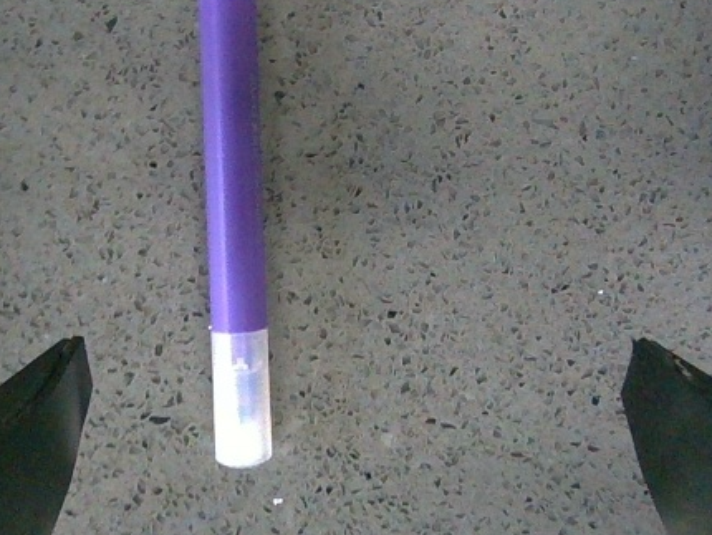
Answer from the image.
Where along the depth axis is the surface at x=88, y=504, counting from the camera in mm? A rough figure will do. 174 millimeters
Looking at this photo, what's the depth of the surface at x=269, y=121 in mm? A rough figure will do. 184 millimeters
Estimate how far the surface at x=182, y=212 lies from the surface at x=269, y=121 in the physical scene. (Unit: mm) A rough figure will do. 35 millimeters
